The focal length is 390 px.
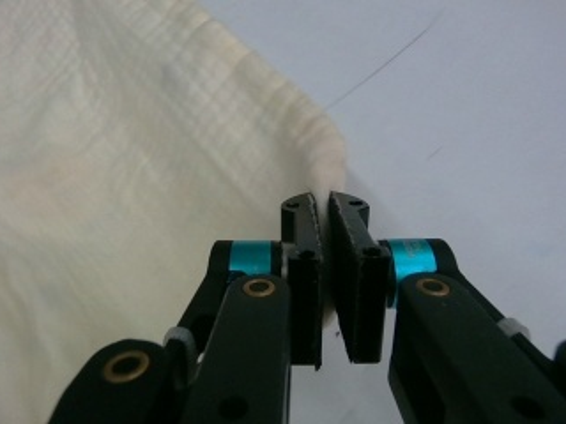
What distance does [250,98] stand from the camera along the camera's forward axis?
0.615 feet

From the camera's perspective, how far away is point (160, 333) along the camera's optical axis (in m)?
0.149

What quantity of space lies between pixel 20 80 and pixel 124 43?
0.067 meters

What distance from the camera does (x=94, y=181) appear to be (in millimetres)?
188

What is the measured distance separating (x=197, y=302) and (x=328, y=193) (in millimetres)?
71

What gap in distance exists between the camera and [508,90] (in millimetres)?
193

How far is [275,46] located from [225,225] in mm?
115

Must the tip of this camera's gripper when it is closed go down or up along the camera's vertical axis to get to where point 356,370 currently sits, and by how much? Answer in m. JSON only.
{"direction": "down", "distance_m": 0.051}

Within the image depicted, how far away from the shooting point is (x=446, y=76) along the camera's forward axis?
0.657 ft

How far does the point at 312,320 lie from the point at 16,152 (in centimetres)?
19.3

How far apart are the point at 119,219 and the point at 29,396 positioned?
3.03 inches

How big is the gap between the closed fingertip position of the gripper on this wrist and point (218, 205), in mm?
72

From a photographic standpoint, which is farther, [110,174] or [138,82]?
[138,82]

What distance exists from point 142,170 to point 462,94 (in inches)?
6.48

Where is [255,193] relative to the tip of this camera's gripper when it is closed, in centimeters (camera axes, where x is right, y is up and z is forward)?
(-2.0, 1.5, 5.9)

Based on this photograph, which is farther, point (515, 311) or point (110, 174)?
point (110, 174)

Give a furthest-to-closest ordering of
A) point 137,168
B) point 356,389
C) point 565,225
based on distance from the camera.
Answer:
point 137,168 > point 565,225 > point 356,389

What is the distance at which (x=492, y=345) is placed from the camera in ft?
0.181

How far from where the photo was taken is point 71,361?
0.488 ft

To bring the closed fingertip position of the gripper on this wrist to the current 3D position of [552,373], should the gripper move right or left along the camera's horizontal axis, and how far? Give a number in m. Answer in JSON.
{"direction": "right", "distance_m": 0.031}

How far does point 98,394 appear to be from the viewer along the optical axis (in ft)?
0.162

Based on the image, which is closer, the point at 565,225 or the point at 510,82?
the point at 565,225

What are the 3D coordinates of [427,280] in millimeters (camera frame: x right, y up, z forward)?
(27, -13, 72)

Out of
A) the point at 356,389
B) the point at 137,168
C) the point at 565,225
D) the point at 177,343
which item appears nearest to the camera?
the point at 177,343

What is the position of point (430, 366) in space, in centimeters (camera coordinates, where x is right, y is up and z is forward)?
(2.2, -2.4, 5.8)

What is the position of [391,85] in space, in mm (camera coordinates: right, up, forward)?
(57, 66, 200)

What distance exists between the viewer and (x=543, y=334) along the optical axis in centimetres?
14.0
